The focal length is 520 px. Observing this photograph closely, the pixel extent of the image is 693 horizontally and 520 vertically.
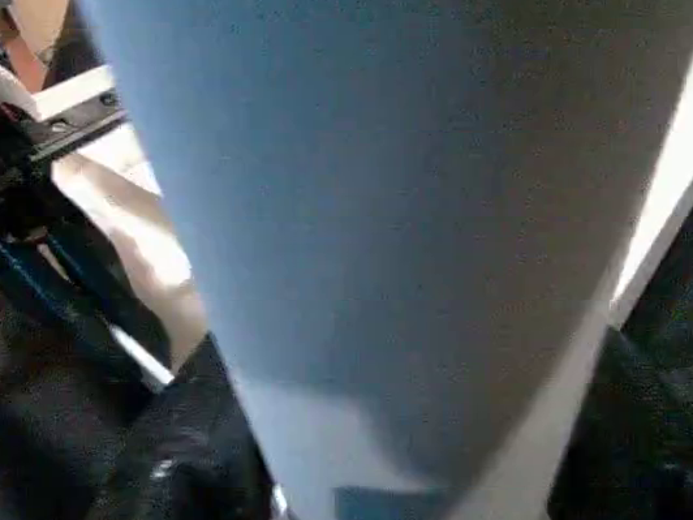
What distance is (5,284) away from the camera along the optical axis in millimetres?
198

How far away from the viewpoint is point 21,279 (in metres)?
0.20

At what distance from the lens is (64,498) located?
0.17 m

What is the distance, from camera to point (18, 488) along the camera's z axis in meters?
0.17

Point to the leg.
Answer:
(400, 205)
